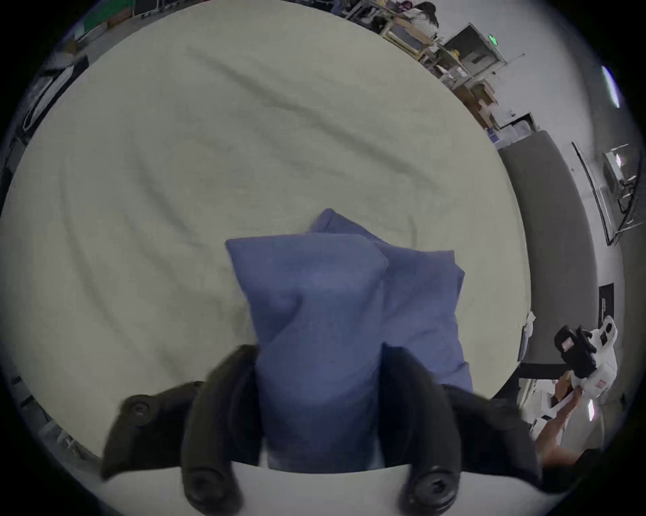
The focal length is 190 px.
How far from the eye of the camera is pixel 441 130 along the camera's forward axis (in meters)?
0.36

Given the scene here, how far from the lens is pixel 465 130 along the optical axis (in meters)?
0.46

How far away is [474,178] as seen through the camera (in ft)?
1.25

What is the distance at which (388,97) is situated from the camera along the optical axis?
12.42 inches
